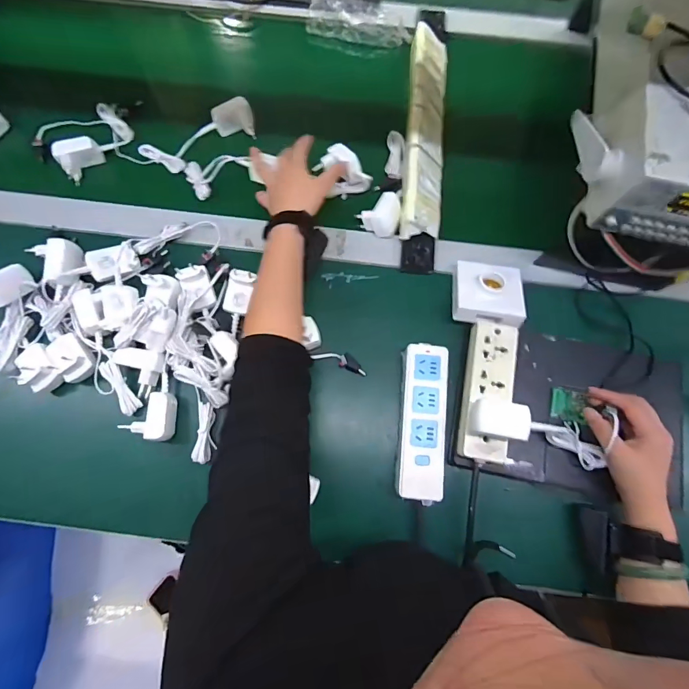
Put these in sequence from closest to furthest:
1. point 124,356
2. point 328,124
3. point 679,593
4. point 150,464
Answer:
point 679,593
point 124,356
point 150,464
point 328,124

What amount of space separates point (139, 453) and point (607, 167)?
28.98 inches

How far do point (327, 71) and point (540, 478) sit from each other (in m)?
0.768

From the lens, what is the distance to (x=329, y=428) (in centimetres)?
52.3

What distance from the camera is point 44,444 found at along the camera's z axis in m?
0.562

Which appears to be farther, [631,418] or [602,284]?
[602,284]

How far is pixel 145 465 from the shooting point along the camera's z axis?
627mm

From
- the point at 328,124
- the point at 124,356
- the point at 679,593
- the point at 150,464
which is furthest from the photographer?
the point at 328,124

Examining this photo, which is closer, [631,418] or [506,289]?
[631,418]

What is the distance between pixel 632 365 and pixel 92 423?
0.774 metres

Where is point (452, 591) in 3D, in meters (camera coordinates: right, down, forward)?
(0.121, 0.276, 0.440)

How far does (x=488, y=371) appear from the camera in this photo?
0.485 meters

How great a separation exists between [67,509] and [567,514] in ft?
2.270

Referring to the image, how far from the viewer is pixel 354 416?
53.0cm

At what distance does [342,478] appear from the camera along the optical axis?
19.69 inches

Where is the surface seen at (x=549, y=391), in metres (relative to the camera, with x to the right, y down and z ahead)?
(0.266, 0.060, 0.508)

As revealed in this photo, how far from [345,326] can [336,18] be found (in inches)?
21.19

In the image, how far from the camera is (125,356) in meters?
0.513

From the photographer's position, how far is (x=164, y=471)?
2.083ft

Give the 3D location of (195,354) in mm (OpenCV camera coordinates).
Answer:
(-193, 13, 508)

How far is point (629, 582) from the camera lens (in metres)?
0.431

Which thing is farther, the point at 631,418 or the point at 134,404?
the point at 134,404

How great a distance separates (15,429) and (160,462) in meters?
0.196
